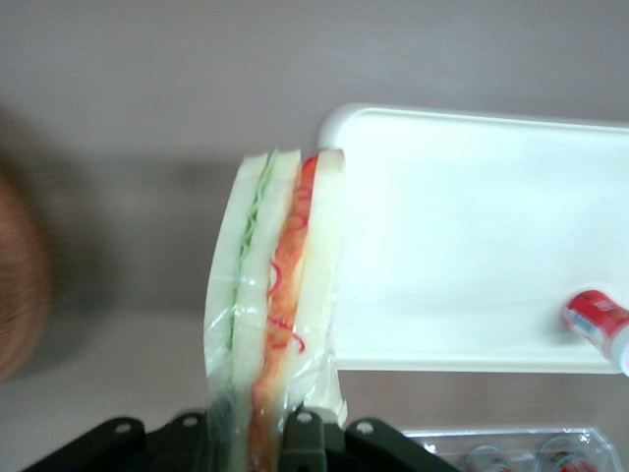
<question>So how far away from us is the sandwich @ (275, 294) in this picture?
a) 12.9 centimetres
b) 65.4 centimetres
c) 38.0 centimetres
d) 22.1 centimetres</question>
<answer>a</answer>
<question>From this vantage point, how far off is the cream tray @ (472, 246)?
a) 11.9 centimetres
b) 38.0 centimetres
c) 68.0 centimetres
d) 21.3 centimetres</question>
<answer>b</answer>
<question>What's the range from the camera to the spot at pixel (346, 69)?
a) 129.0 centimetres
b) 64.7 centimetres
c) 256.9 centimetres
d) 32.5 centimetres</question>
<answer>d</answer>
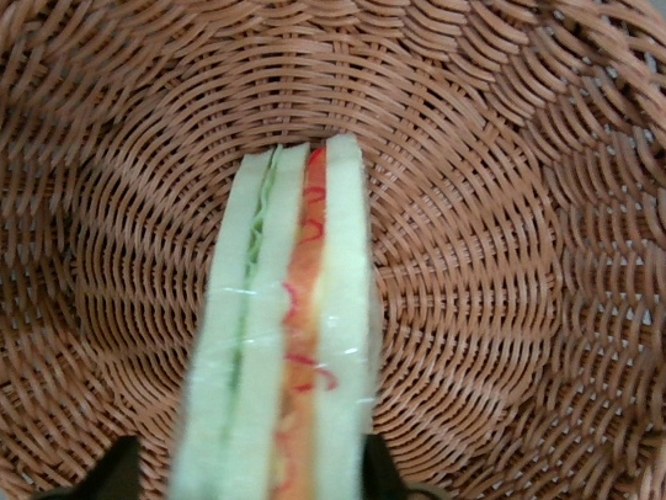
<question>So how far away from us is the plastic-wrapped triangular white-bread sandwich @ (281, 363) in this picture?
a) 9.1 centimetres
b) 13.6 centimetres</question>
<answer>b</answer>
<question>From this vantage point, how far off is the spot at pixel (187, 213)?
a) 13.1 centimetres
b) 20.2 centimetres
c) 31.2 centimetres</question>
<answer>b</answer>
<question>What's the range from the camera to the spot at pixel (381, 154)?
a) 19.4 centimetres
b) 9.4 centimetres
c) 13.5 centimetres</question>
<answer>a</answer>
